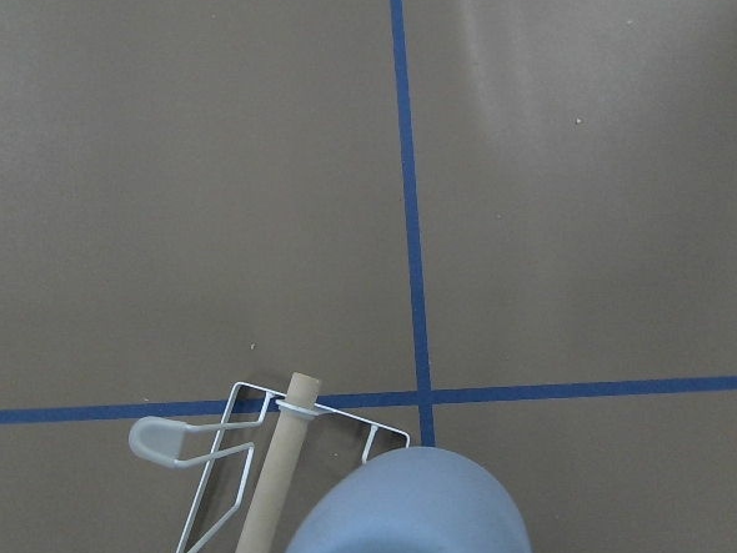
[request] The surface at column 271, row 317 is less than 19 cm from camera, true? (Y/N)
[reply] N
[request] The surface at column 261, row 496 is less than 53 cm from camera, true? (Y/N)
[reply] Y
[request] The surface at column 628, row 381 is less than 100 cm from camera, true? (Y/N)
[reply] Y
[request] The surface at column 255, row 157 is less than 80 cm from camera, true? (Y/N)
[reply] Y
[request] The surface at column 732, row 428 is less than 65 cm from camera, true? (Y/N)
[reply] Y
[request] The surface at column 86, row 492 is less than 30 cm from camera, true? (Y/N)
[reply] N
